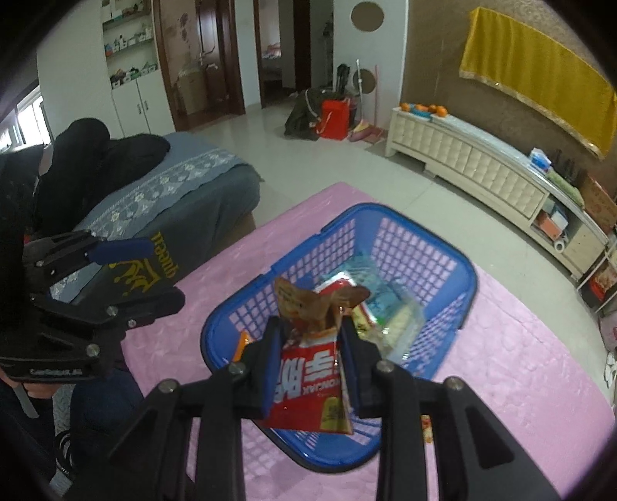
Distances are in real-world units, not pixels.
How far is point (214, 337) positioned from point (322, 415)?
0.135 metres

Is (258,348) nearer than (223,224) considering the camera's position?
Yes

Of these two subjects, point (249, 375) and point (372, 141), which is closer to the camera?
point (249, 375)

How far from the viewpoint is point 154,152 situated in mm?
597

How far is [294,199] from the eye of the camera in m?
1.202

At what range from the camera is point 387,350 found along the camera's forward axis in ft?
0.760

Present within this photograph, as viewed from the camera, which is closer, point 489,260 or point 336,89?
point 489,260

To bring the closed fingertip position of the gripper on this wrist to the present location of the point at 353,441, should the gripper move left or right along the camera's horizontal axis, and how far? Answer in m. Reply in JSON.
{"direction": "right", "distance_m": 0.034}

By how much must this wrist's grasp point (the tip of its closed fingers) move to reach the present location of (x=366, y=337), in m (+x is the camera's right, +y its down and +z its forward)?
(0.061, 0.047, 0.121)

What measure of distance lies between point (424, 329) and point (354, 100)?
71.88 inches

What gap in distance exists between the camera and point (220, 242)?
68.1cm

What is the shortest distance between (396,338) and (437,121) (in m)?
1.391

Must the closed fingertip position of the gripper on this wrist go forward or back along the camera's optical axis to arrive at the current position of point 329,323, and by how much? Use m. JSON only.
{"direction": "back", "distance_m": 0.023}

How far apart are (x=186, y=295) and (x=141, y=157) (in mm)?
570

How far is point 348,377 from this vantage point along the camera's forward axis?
8.1 centimetres

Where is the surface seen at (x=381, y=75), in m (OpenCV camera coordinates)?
(0.537, -1.416, 1.312)

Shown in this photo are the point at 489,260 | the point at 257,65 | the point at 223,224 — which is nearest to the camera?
the point at 223,224

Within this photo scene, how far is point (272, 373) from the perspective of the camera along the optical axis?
0.258 ft

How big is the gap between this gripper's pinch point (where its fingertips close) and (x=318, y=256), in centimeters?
14.2

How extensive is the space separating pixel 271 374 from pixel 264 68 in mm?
4285

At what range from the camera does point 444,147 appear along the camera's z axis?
1134 mm

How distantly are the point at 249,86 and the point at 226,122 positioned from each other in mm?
513

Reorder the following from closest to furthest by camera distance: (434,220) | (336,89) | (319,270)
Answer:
(319,270), (434,220), (336,89)

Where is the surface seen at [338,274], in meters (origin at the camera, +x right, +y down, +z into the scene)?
(0.032, 0.014, 0.277)

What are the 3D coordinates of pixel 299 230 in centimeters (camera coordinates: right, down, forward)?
(-2.2, -5.8, 42.9)

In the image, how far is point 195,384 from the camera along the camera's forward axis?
7.0cm

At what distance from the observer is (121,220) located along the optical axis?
0.476 m
